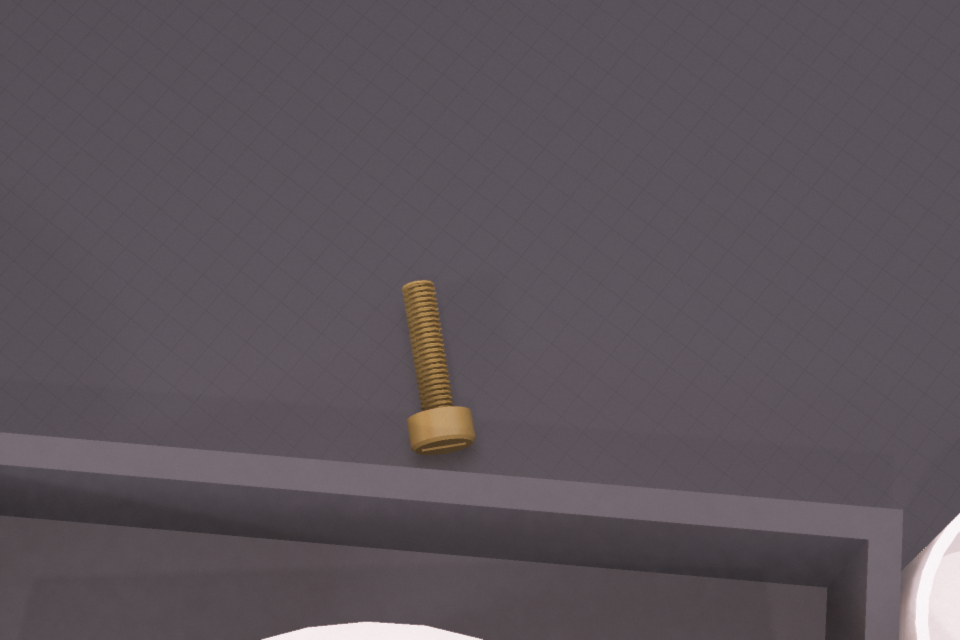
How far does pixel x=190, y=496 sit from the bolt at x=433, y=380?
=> 0.087 m
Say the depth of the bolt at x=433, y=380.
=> 0.612 m
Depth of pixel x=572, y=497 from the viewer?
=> 0.540 m
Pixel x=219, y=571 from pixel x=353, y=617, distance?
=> 0.041 m
